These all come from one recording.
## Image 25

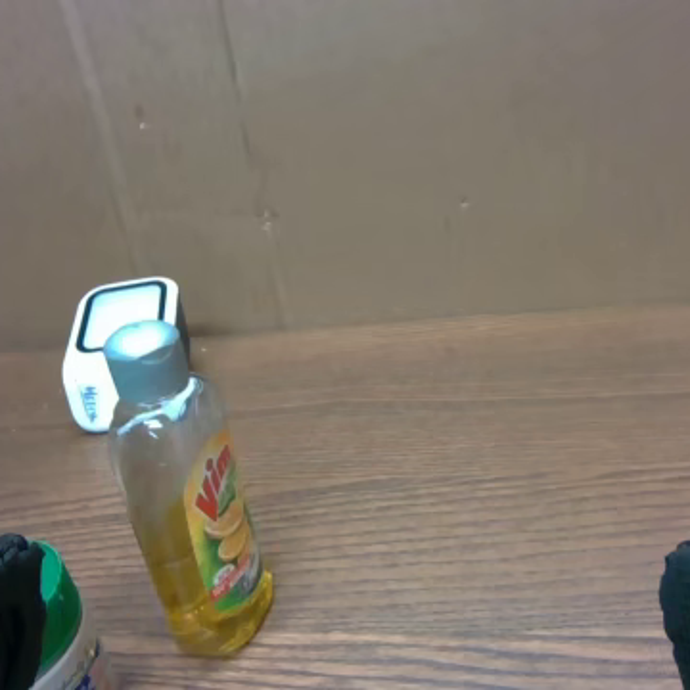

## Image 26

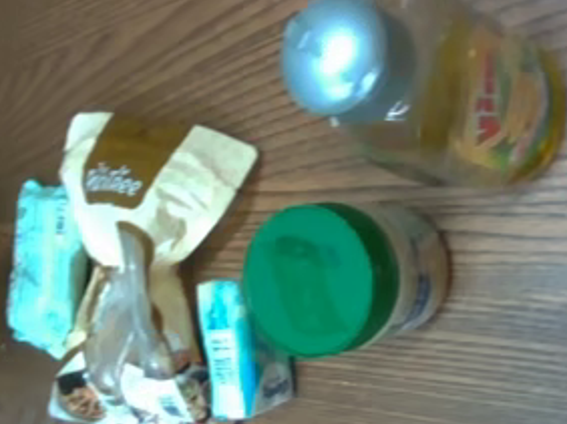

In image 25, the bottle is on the left.
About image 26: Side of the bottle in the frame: right.
